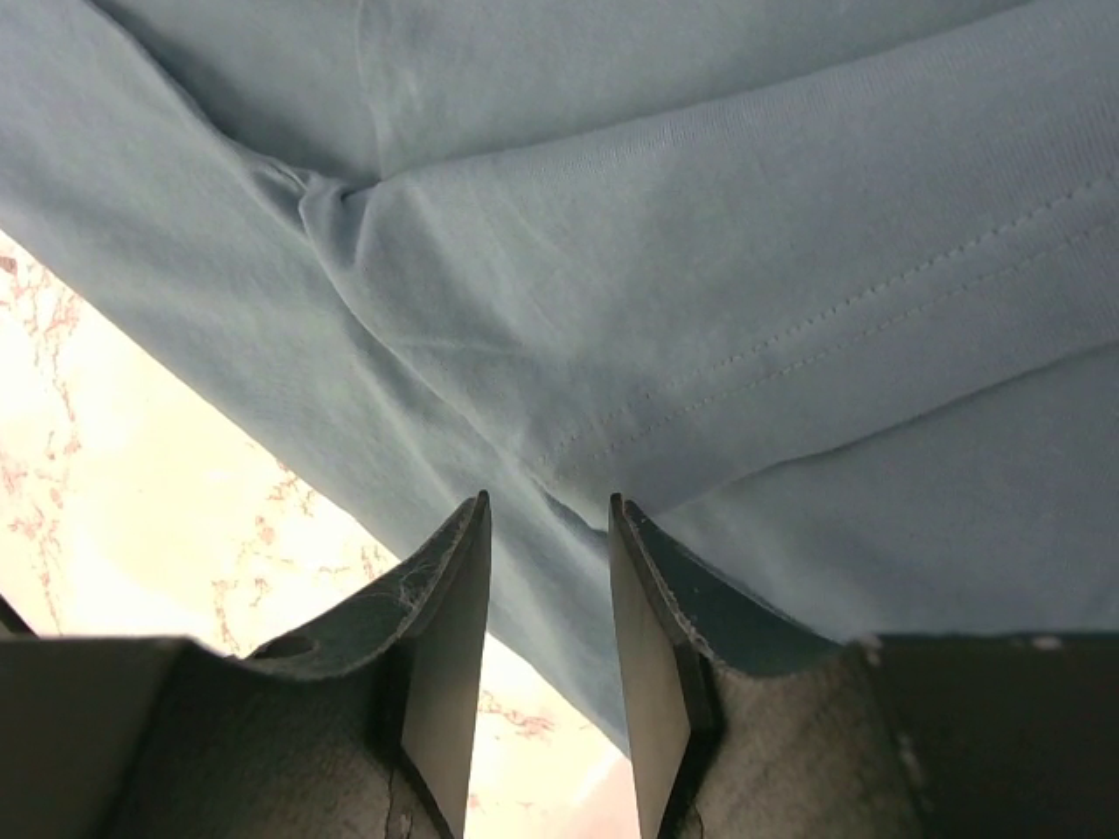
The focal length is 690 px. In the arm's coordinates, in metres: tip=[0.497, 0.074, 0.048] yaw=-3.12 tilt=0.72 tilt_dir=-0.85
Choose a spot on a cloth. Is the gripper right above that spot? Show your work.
Cloth: at (759, 270)
Spot straight below the gripper: (612, 464)
Error right in the image: about 0.033 m
Error up in the image: about 0.051 m
Image right, in the arm's axes = (cos(yaw), sin(yaw)) = (cos(-3.12), sin(-3.12)) = (-1.000, -0.022)
Image up, in the arm's axes = (-sin(yaw), cos(yaw)) = (0.022, -1.000)
Move = error right * image right + error up * image up = 0.033 * (-1.000, -0.022) + 0.051 * (0.022, -1.000) = (-0.032, -0.052) m
Target = tip + move = (0.497, 0.074) + (-0.032, -0.052) = (0.465, 0.022) m
Distance to move = sqrt((-0.032)^2 + (-0.052)^2) = 0.061 m
Lined up (within 0.02 m)? 0.061 >= 0.02, so no
